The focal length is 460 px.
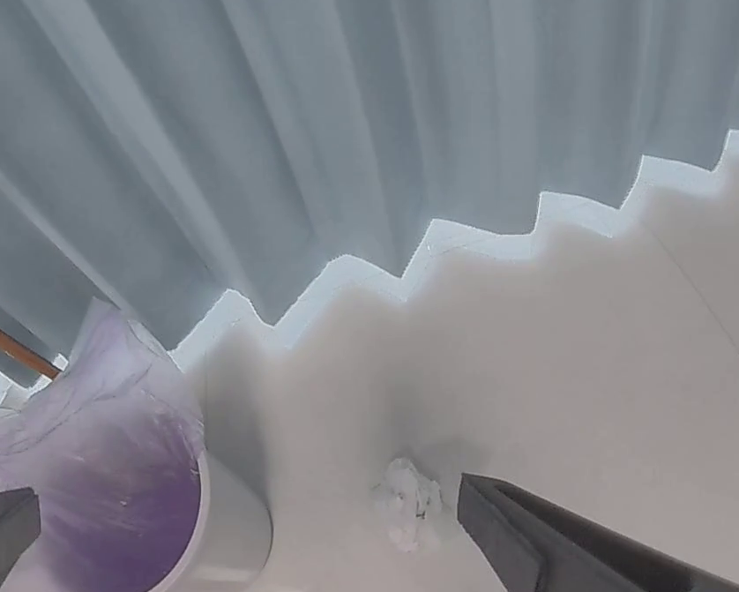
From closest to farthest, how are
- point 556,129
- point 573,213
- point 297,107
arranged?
1. point 297,107
2. point 556,129
3. point 573,213

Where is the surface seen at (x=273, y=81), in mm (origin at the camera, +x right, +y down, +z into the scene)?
(-101, -244, 482)

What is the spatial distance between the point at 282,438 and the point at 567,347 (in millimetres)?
437

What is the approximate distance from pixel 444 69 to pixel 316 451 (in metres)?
0.535

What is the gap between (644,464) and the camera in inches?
21.82

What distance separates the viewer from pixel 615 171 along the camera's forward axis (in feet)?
2.430

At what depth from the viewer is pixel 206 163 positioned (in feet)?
1.727

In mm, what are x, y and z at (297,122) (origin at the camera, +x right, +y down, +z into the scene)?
(-82, -214, 537)

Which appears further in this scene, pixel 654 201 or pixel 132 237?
pixel 654 201

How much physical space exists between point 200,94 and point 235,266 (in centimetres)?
26.0

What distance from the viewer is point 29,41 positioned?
359mm

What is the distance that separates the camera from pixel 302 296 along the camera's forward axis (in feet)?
2.614

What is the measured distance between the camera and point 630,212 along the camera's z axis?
77.7 centimetres

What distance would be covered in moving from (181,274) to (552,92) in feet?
2.058

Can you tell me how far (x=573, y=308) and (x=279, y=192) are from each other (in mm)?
472

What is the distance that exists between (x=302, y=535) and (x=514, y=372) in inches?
14.45

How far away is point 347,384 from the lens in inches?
27.39

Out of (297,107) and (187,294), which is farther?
(187,294)

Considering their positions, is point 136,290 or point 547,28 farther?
point 136,290

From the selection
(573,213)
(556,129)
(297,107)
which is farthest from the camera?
(573,213)

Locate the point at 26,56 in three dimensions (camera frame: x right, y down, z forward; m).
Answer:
(-0.362, -0.266, 0.369)

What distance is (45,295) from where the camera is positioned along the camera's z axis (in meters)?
0.613

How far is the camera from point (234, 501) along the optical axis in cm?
48.1
